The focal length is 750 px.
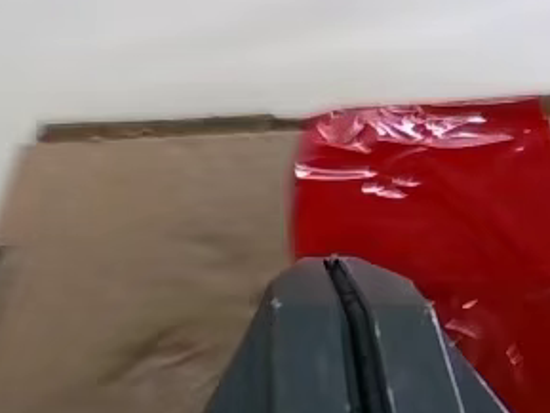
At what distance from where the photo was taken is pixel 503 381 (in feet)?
0.336

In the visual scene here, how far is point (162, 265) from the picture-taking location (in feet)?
0.380

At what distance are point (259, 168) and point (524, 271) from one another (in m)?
0.048

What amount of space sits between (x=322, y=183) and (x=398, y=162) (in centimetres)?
1.4

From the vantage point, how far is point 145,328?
10.7 centimetres

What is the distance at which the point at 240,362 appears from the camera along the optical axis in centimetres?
7.1

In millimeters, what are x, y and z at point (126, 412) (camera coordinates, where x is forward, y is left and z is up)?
(97, 20, -27)

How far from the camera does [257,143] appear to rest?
136 mm

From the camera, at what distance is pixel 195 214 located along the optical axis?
124mm

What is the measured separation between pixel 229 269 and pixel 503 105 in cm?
6.5

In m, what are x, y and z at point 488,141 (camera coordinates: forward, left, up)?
(0.137, -0.039, 0.012)

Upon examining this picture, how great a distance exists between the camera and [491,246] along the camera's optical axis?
11.9cm

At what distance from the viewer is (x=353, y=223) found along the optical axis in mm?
123

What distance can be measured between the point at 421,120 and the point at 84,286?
68 mm

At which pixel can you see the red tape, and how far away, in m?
(471,225), 0.122 m
